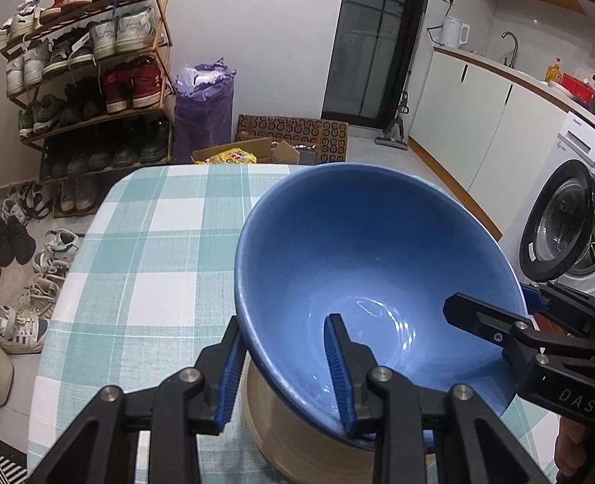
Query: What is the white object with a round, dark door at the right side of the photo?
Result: A washing machine.
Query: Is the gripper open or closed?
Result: The gripper is open.
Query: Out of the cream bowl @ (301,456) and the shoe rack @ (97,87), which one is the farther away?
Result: shoe rack
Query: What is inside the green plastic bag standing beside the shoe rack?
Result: The bag beside the shoe rack is purple, not green.
